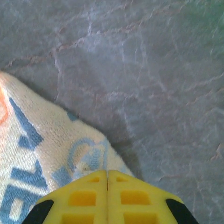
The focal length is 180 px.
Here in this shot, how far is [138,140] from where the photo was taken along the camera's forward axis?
0.142 metres

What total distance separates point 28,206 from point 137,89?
0.126 meters

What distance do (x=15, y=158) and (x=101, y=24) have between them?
12.6cm

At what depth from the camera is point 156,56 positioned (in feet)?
0.458

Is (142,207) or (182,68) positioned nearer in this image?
(142,207)

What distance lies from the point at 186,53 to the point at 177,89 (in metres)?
0.028

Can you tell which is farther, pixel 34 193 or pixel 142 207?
pixel 34 193

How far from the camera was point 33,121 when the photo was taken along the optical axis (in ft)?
0.420

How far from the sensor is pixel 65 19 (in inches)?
5.72

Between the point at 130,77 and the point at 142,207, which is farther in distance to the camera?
the point at 130,77

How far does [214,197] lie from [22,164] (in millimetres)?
150

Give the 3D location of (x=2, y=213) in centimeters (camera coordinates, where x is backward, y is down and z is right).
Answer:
(-14.3, 8.2, -8.8)

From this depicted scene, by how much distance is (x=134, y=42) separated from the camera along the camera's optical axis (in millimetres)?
141

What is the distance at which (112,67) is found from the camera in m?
0.143

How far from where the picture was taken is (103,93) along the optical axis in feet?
0.472

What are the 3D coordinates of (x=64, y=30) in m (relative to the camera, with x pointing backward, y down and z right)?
(-0.146, -0.065, -0.038)

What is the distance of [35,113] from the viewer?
0.427 ft

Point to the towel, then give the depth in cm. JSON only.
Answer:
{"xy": [13, 149], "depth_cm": 14.3}
